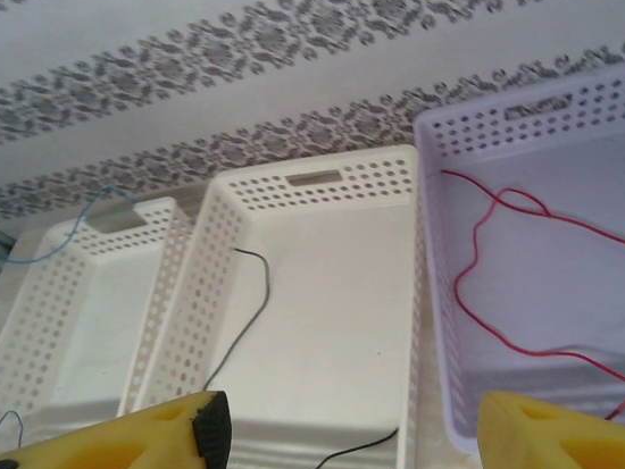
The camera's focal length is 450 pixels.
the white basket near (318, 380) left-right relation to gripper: left
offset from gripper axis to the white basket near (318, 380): 0.031 m to the left; 0.245 m down
